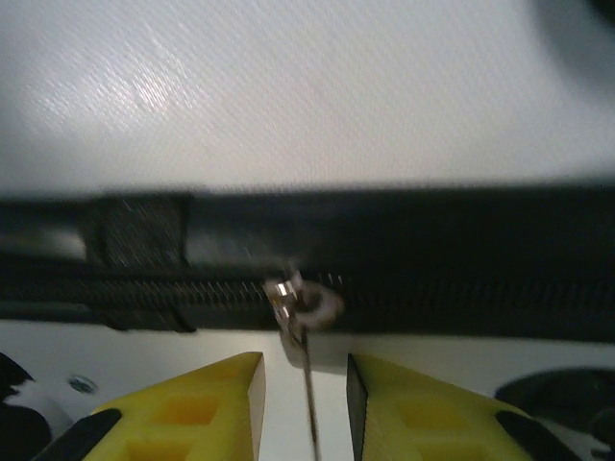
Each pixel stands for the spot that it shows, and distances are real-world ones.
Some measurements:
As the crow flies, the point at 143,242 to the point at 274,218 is 0.029m.
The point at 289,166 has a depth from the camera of 0.072m.
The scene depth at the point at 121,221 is 0.079m.
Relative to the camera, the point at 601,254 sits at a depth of 0.064m.
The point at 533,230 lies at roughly 0.066m from the camera.
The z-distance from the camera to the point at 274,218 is 0.074m.
